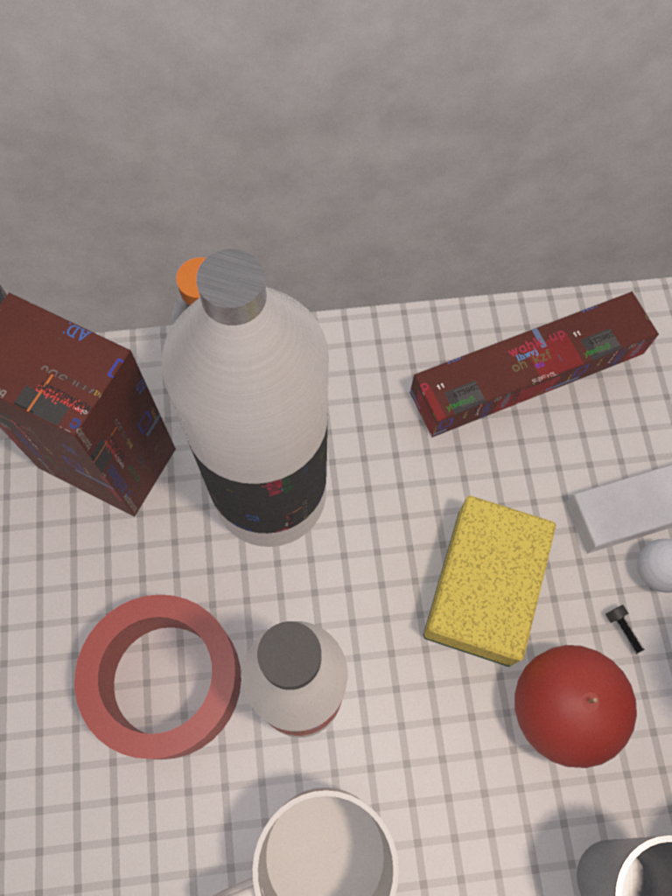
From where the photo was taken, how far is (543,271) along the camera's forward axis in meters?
1.07

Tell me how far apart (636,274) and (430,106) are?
0.46 meters

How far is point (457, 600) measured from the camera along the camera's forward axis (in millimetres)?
596

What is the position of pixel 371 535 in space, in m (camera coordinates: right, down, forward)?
(0.027, 0.067, 0.654)

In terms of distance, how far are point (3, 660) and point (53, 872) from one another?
0.487 feet

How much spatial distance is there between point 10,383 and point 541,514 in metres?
0.40

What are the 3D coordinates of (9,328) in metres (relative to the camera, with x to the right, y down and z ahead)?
(-0.199, -0.073, 0.518)

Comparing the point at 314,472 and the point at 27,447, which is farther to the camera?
the point at 27,447

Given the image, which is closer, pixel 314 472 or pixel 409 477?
pixel 314 472

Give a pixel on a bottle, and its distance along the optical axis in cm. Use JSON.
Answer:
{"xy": [294, 675], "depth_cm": 39.2}

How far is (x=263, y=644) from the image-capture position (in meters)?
0.40

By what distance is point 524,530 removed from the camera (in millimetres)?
615

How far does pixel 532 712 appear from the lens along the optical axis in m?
0.56

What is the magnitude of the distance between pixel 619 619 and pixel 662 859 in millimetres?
160

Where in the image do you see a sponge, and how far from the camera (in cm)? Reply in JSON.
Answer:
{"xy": [490, 582], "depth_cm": 60.1}

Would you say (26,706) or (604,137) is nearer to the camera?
(26,706)

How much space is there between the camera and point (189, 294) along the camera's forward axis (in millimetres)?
542

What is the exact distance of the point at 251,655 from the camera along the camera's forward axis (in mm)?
474

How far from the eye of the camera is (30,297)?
3.252 ft
